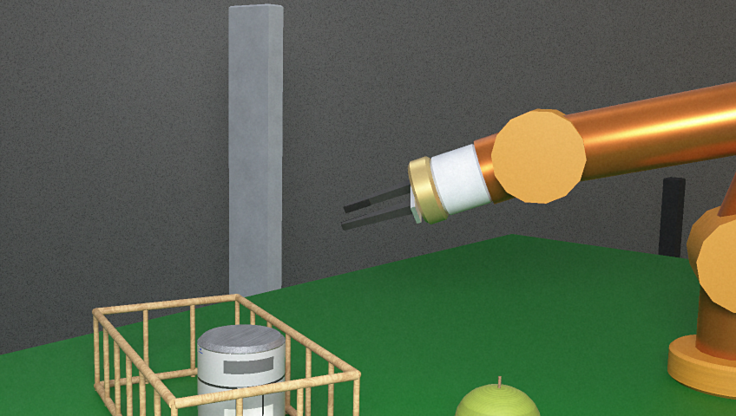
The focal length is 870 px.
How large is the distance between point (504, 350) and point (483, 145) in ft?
0.854

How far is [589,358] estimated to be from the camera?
1.052 m

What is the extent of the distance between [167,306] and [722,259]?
1.934 feet

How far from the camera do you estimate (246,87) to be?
6.901ft

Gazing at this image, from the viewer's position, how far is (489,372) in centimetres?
99.4

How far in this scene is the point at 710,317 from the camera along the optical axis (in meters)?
0.955

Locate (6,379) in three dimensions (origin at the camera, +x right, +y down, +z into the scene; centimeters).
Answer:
(-38.9, 18.5, 93.8)

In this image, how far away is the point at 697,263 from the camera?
92.1 centimetres

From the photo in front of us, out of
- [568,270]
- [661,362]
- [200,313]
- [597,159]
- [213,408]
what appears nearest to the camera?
[213,408]

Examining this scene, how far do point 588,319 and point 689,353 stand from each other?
268mm

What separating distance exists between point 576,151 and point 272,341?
42.5 cm

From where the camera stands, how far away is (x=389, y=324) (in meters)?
1.181

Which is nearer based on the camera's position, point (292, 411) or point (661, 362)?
point (292, 411)

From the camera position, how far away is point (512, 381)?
0.963 meters

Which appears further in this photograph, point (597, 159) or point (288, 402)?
point (597, 159)

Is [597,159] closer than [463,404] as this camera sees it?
No

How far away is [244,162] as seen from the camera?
2.135m

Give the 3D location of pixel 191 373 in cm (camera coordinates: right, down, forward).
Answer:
(-19.3, 18.1, 95.3)

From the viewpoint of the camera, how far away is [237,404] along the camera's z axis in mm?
672

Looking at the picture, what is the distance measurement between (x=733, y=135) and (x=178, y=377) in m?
0.649

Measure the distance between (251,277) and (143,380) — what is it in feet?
4.698

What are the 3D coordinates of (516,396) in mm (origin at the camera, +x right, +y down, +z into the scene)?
(125, 158, 730)

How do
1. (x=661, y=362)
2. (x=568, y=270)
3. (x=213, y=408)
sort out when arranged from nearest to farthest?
(x=213, y=408) < (x=661, y=362) < (x=568, y=270)
